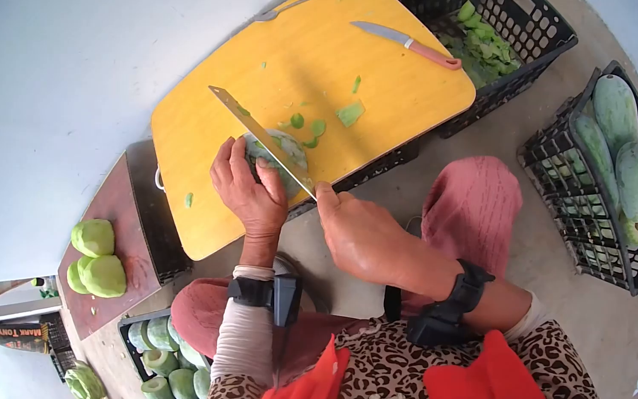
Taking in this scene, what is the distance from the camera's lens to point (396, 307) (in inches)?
16.50

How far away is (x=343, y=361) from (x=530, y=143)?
71.4 centimetres

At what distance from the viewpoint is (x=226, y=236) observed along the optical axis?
0.44 m

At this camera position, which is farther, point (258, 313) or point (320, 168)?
point (320, 168)

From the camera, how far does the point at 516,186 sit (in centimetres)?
26.8

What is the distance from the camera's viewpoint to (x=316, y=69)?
16.18 inches

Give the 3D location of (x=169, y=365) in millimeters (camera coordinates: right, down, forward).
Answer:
(-536, 582, 682)

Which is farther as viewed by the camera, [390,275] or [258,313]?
[258,313]

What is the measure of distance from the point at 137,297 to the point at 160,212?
367 millimetres

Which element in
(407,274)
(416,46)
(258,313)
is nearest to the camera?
(407,274)

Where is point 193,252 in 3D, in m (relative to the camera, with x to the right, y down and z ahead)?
(-0.249, 0.102, 0.471)

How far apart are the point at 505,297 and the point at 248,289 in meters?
0.30

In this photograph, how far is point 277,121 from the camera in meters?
0.43

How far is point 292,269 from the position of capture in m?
0.71

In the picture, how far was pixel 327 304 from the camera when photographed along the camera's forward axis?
2.261 feet

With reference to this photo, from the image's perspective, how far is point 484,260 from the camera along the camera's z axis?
0.28 metres

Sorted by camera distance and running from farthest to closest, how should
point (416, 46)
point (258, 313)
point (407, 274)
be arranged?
point (416, 46), point (258, 313), point (407, 274)

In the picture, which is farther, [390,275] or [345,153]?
[345,153]

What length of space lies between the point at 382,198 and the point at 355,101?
337 mm

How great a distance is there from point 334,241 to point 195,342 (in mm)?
267

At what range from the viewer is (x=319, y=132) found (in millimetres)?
402

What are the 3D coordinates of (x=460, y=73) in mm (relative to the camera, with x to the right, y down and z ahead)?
(221, -201, 337)

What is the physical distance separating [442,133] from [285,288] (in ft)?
1.81
